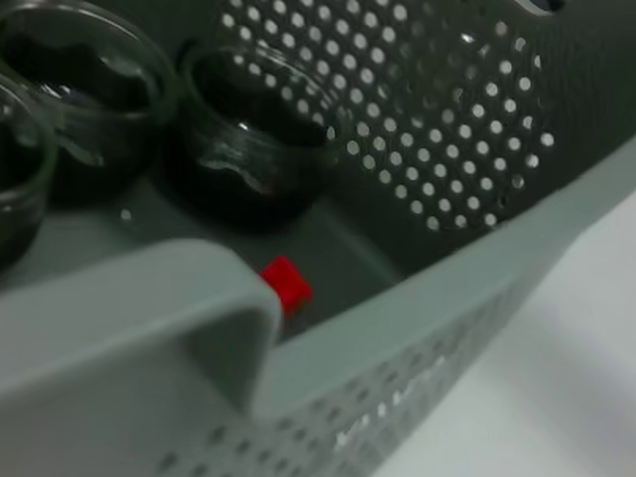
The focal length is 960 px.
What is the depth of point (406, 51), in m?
0.396
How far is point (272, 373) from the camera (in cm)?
13.8
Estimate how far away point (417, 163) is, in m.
0.406
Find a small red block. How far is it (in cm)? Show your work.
Pixel: (289, 281)
Opposite edges: (273, 259), (301, 307)
Apparent size = √((301 - 273)² + (307 - 259)²) = 56 px
Physical size ≈ 2.2 cm
Depth = focal length × physical size / apparent size = 960 × 2.2 / 56 = 37.7 cm
